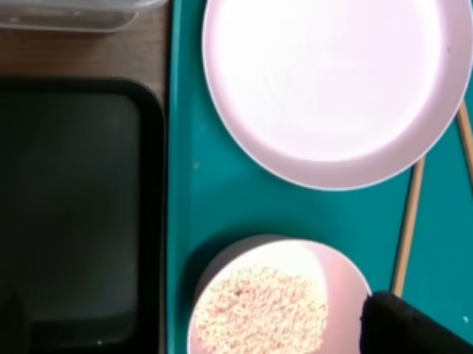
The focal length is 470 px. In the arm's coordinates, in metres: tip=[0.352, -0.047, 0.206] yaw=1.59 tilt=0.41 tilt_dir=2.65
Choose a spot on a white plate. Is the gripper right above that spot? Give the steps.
White plate: at (338, 25)
Going straight down, the gripper lands at: (128, 162)
Error right in the image ~ 0.139 m
Error up in the image ~ 0.090 m
Image right, in the arm's axes = (cos(yaw), sin(yaw)) = (cos(1.59), sin(1.59)) = (-0.019, 1.000)
Image up, in the arm's axes = (-sin(yaw), cos(yaw)) = (-1.000, -0.019)
Move = error right * image right + error up * image up = 0.139 * (-0.019, 1.000) + 0.090 * (-1.000, -0.019) = (-0.093, 0.137) m
New position = tip + move = (0.352, -0.047) + (-0.093, 0.137) = (0.259, 0.090) m
Length of the move = sqrt((-0.093)**2 + 0.137**2) = 0.166 m
Lined up (within 0.02 m)? 0.166 >= 0.02, so no
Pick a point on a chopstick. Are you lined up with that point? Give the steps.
Chopstick: at (462, 112)
Going straight down, the gripper lands at: (128, 162)
Error right in the image ~ 0.239 m
Error up in the image ~ 0.032 m
Image right, in the arm's axes = (cos(yaw), sin(yaw)) = (cos(1.59), sin(1.59)) = (-0.019, 1.000)
Image up, in the arm's axes = (-sin(yaw), cos(yaw)) = (-1.000, -0.019)
Move = error right * image right + error up * image up = 0.239 * (-0.019, 1.000) + 0.032 * (-1.000, -0.019) = (-0.037, 0.238) m
New position = tip + move = (0.352, -0.047) + (-0.037, 0.238) = (0.315, 0.191) m
Length of the move = sqrt((-0.037)**2 + 0.238**2) = 0.241 m
Lined up (within 0.02 m)? 0.241 >= 0.02, so no
